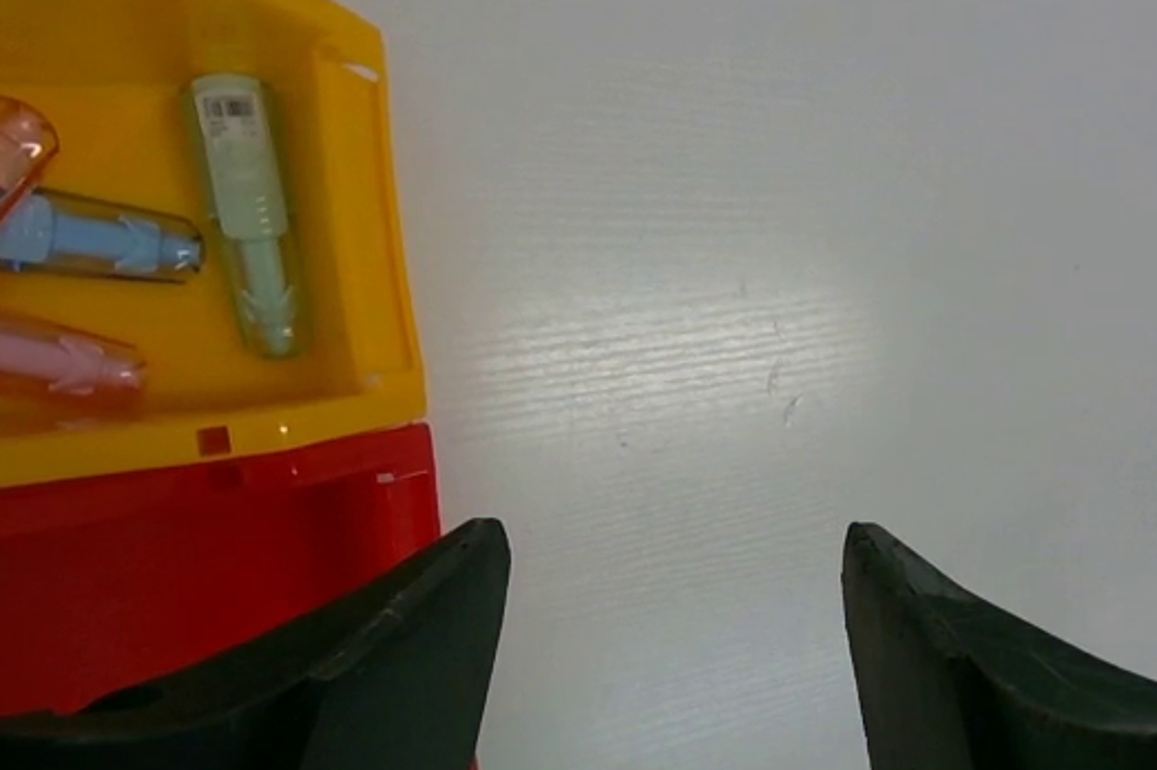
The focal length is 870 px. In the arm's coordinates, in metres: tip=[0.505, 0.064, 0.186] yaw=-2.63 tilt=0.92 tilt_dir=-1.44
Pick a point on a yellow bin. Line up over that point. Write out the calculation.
Yellow bin: pixel (107, 16)
Going straight down, the gripper lands at: (475, 466)
Error right in the picture ≈ -0.098 m
Error up in the picture ≈ 0.119 m
Picture right, in the arm's axes = (cos(yaw), sin(yaw)) = (cos(-2.63), sin(-2.63)) = (-0.872, -0.490)
Picture up, in the arm's axes = (-sin(yaw), cos(yaw)) = (0.490, -0.872)
Move = error right · picture right + error up · picture up = -0.098 · (-0.872, -0.490) + 0.119 · (0.490, -0.872) = (0.144, -0.056) m
New position = tip + move = (0.505, 0.064) + (0.144, -0.056) = (0.649, 0.008) m
Distance to move = √(0.144² + (-0.056)²) = 0.155 m
Lined up before the move (within 0.02 m)? 0.155 ≥ 0.02, so no
